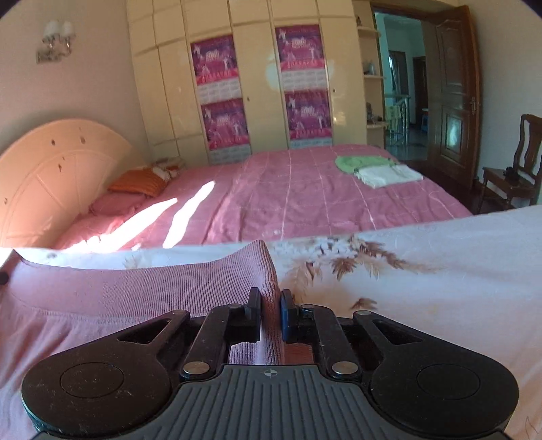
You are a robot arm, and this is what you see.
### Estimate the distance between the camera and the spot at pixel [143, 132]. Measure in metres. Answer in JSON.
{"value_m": 2.09}

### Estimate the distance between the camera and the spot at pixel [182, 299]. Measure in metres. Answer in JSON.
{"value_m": 0.18}

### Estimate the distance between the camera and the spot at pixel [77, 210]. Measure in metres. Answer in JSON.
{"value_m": 1.24}

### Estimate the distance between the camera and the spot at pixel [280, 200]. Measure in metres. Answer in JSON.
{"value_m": 1.01}

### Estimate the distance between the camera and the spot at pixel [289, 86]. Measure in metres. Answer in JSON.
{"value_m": 1.95}

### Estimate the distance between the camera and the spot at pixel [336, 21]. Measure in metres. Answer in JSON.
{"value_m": 1.58}

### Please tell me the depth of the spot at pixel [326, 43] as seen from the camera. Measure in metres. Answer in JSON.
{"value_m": 1.71}

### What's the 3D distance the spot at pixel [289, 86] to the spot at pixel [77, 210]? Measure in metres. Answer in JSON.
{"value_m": 1.93}

